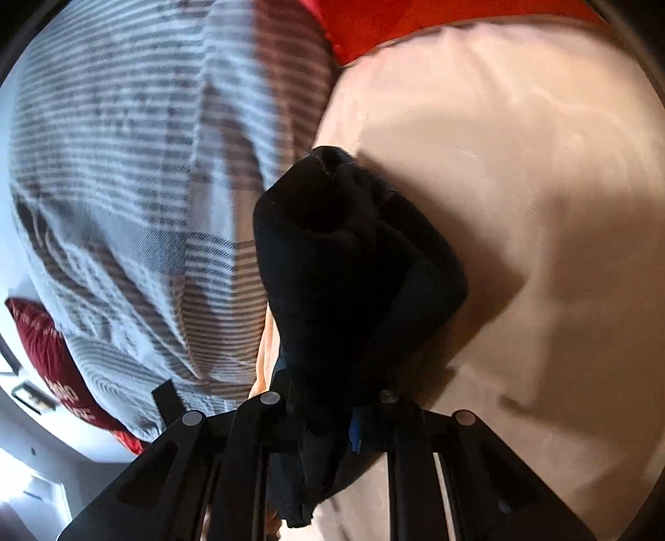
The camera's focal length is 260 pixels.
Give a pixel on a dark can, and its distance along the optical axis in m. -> This photo doesn't show any dark can.
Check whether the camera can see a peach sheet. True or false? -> True.
